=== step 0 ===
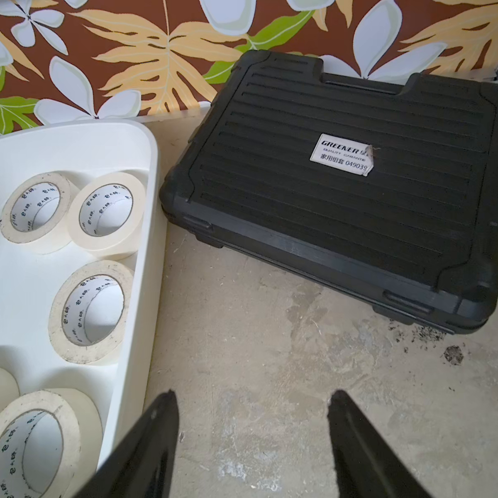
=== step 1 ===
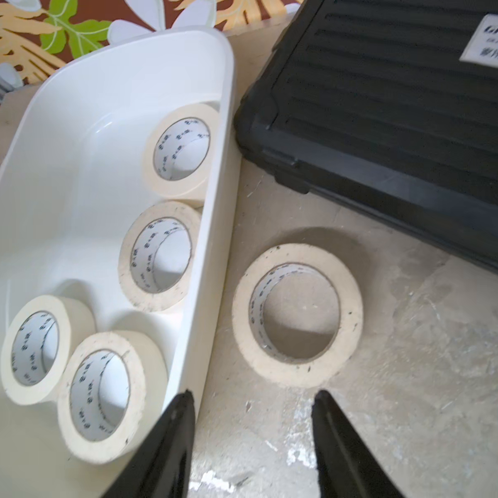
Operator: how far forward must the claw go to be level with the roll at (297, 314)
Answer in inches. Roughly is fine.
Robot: Roughly 6 inches.
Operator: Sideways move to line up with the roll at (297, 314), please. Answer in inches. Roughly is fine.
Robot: Right: 2 inches.
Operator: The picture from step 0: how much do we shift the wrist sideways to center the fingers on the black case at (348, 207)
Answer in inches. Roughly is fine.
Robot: Right: 4 inches.
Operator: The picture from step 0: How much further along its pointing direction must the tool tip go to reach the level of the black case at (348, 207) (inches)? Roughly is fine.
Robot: Roughly 9 inches.
